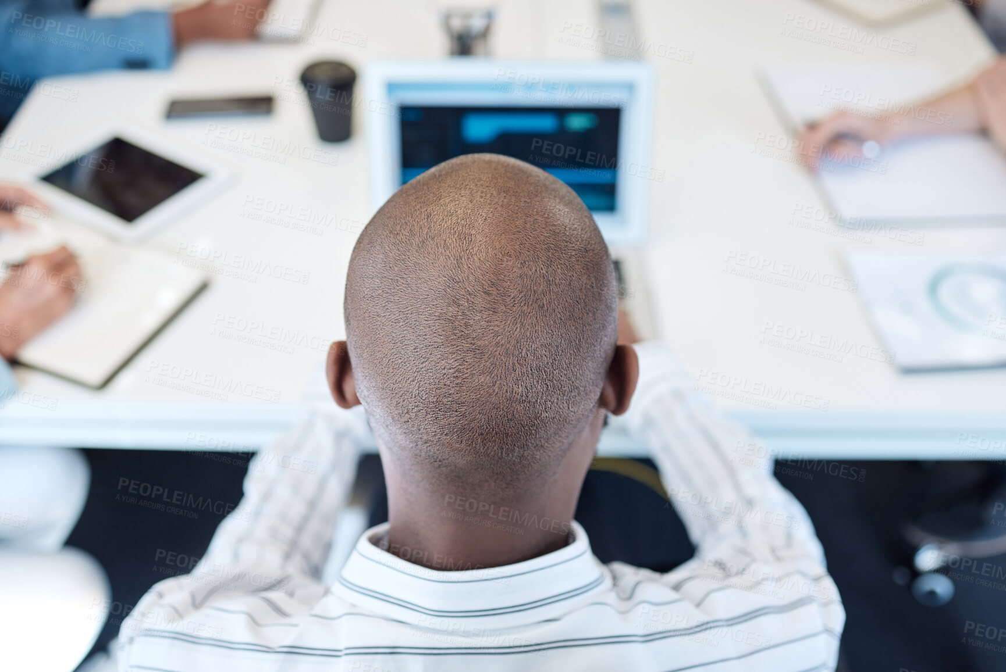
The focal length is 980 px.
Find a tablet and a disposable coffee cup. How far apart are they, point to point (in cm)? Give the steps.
Tablet: at (130, 183), depth ≈ 111.7 cm
Disposable coffee cup: at (330, 97), depth ≈ 115.5 cm
Offset across the image ≈ 24.5 cm
Depth offset = 115.5 - 111.7 = 3.8 cm
Straight-line distance = √(offset across the image² + depth offset²) = √(24.5² + 3.8²) = 24.8 cm
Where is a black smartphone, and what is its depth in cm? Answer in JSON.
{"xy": [220, 107], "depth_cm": 123.8}
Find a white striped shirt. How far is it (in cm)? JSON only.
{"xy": [506, 604], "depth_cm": 70.8}
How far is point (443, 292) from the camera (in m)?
0.640
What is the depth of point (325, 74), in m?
1.155
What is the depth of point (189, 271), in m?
1.016
